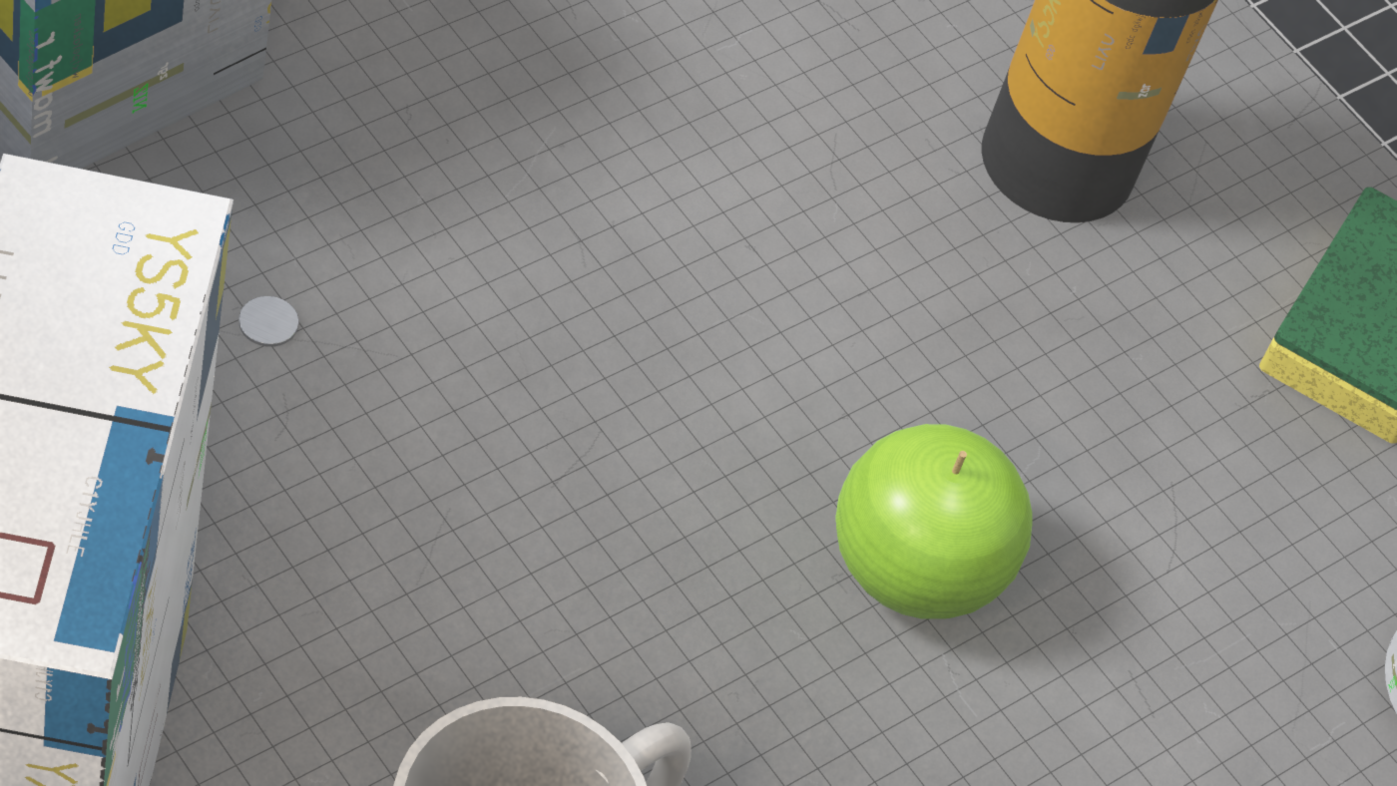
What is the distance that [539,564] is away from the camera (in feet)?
3.654

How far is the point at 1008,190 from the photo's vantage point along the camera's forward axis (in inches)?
48.91

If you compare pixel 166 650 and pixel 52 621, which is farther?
pixel 166 650

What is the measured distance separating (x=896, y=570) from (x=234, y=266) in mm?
259

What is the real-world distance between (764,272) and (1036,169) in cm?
11.0

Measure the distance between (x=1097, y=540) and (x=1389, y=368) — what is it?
130mm

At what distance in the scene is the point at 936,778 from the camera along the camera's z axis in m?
1.093

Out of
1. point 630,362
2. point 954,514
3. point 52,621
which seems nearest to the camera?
point 52,621

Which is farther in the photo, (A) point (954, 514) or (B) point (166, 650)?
(A) point (954, 514)

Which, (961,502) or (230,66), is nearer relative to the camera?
(961,502)

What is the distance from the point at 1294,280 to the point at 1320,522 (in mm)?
109

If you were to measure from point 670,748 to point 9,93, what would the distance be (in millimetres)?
343

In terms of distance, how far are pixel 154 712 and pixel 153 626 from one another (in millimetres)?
84

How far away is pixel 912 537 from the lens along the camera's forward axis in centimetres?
108.5

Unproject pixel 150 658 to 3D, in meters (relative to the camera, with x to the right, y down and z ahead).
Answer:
(-0.152, 0.074, 0.927)

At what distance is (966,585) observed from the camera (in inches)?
42.95

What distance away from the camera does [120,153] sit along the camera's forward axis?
1.182 m

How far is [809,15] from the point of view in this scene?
128.1 centimetres

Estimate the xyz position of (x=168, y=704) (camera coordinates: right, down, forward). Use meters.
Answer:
(-0.167, 0.098, 1.052)

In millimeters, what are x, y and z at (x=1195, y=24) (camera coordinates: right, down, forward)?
(174, -129, 1164)

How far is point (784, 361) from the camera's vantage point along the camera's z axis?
1182 millimetres

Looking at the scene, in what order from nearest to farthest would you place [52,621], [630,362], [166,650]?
[52,621] → [166,650] → [630,362]

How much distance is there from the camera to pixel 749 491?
1146 millimetres
